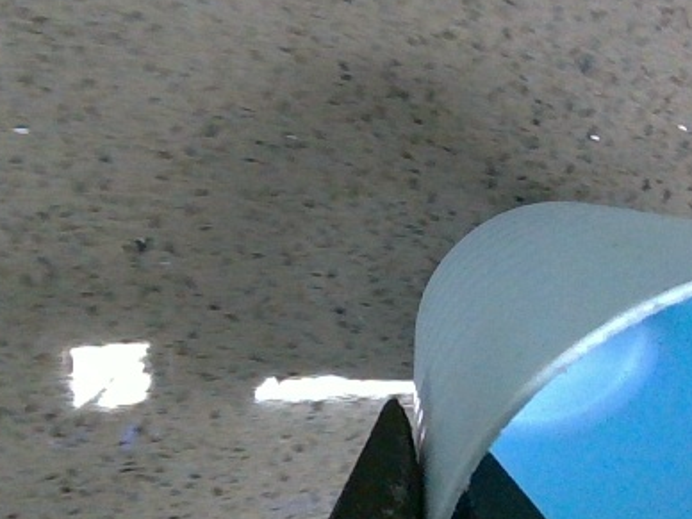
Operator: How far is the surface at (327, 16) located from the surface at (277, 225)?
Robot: About 49 mm
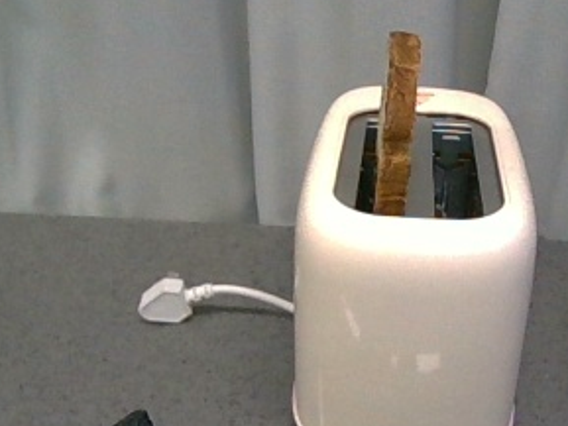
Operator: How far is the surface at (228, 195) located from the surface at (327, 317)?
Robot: About 333 mm
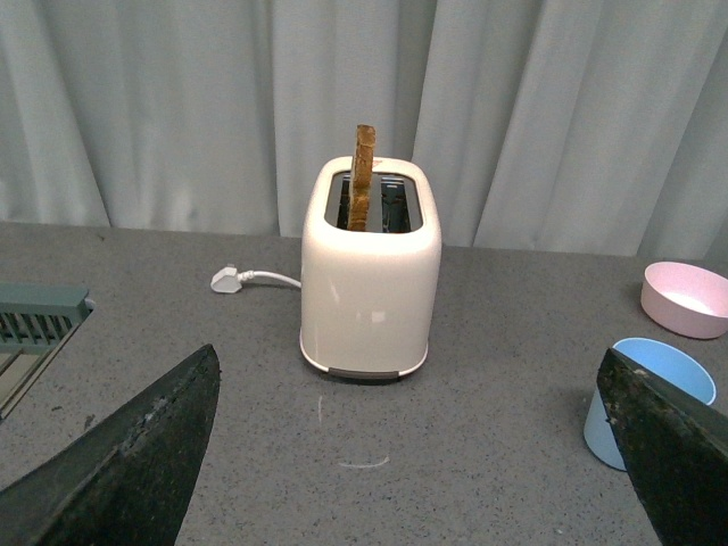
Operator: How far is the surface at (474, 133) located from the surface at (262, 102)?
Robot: About 289 mm
